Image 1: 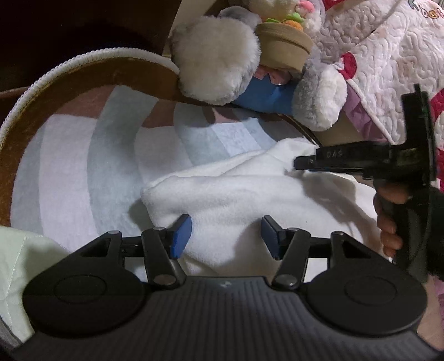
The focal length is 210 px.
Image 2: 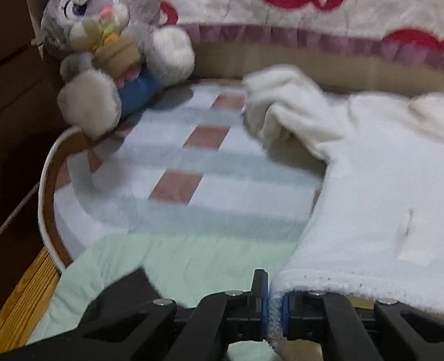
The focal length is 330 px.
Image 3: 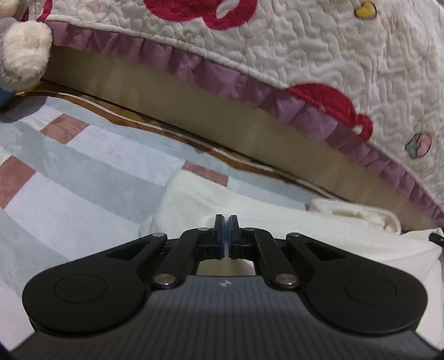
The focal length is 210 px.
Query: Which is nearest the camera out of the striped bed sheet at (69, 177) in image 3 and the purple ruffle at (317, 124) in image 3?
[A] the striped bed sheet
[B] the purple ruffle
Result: [A]
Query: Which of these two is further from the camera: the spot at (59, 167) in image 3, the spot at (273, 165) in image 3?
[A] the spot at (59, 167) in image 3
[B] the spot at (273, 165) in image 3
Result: [B]
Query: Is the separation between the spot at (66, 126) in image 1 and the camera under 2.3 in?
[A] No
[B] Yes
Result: [A]
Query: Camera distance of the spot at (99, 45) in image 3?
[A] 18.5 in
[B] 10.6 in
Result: [B]
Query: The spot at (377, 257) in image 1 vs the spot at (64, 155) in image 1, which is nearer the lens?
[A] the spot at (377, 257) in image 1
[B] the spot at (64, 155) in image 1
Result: [A]
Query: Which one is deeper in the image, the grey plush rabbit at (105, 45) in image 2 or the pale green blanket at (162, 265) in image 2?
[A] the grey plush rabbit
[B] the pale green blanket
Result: [A]
